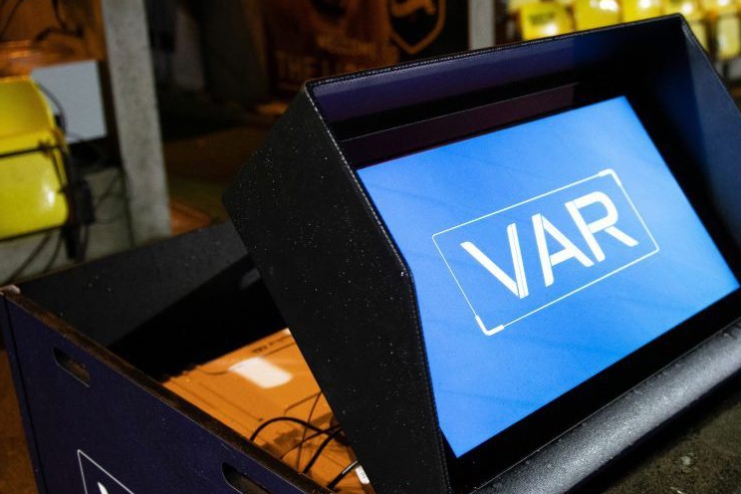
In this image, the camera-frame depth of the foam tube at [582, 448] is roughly 1.311 m.
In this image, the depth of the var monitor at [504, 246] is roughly 1.384 m.
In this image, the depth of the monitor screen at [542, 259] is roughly 1.415 m.
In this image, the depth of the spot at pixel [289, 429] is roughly 1.574 m.
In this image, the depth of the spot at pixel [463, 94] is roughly 1.421 m.
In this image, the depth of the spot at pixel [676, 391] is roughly 1.425 m.
